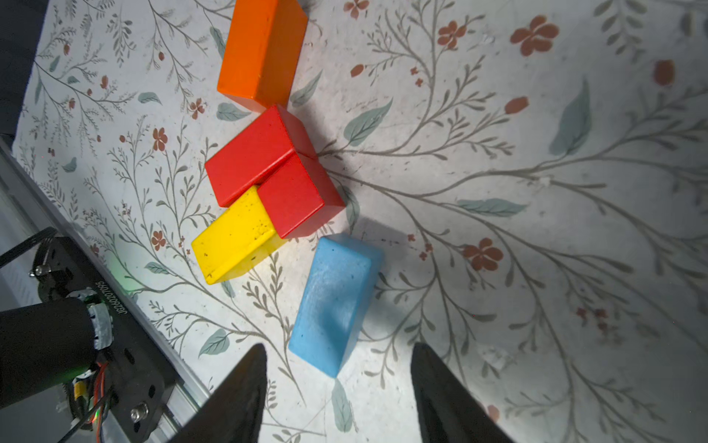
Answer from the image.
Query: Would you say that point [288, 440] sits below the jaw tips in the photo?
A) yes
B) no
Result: A
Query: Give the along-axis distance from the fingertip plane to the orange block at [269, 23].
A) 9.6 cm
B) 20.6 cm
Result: A
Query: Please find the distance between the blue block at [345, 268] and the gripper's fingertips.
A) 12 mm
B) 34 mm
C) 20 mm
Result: B
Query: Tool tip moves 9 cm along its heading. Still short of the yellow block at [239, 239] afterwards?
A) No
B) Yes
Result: A
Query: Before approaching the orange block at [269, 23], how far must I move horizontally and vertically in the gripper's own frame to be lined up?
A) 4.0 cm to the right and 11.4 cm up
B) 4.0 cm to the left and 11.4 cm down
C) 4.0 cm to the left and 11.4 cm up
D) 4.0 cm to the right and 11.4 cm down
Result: C
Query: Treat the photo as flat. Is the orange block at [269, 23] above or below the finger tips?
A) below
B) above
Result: B
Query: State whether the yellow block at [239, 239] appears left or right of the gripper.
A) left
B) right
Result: A
